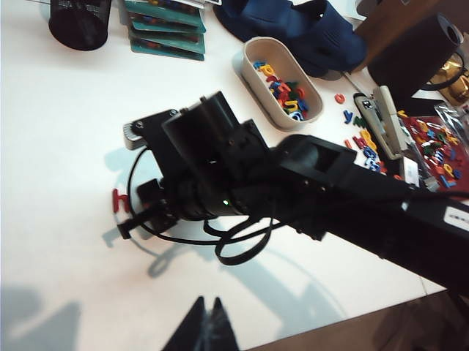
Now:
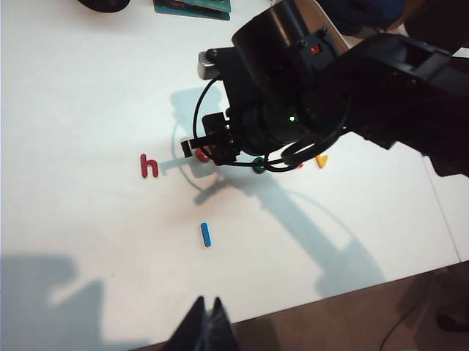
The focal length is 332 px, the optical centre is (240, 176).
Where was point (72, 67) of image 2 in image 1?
[44, 103]
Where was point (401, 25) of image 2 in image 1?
[365, 68]
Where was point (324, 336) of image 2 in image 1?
out of view
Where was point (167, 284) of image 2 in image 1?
[132, 324]
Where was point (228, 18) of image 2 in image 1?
[202, 59]
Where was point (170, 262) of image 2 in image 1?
[136, 301]
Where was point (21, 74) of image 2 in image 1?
out of view
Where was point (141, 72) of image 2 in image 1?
[115, 109]
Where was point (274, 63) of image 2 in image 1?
moved
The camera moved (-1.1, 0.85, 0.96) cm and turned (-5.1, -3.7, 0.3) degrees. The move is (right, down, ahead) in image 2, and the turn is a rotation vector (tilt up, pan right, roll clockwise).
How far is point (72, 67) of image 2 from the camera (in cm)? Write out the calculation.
Match in image 1: (44, 103)
Lens distortion: small
Without the rotation = (44, 103) rotated by (5.1, 3.7, -0.3) degrees = (67, 75)
Disparity in y = 75 - 67 = 8 px, too small to triangulate
Depth: about 45.3 cm
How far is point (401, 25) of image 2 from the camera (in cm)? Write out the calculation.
Match in image 1: (365, 68)
Lens distortion: small
Without the rotation = (365, 68) rotated by (5.1, 3.7, -0.3) degrees = (394, 30)
Disparity in x = 394 - 401 = -7 px, too small to triangulate
Depth: about 78.1 cm
